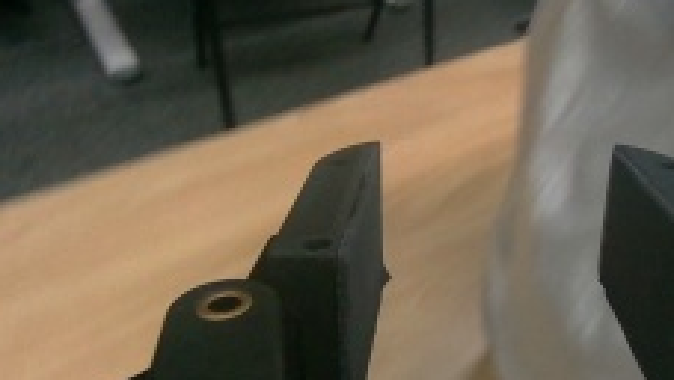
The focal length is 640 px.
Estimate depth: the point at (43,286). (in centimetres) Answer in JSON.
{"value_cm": 37.4}
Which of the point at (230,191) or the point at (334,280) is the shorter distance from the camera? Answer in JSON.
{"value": "point at (334,280)"}
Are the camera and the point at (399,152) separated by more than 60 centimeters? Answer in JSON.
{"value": false}
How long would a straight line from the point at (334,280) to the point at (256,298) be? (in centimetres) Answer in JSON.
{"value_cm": 0.9}
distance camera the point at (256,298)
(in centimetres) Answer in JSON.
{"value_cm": 7.3}
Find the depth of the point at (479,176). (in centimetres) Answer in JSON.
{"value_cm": 43.7}
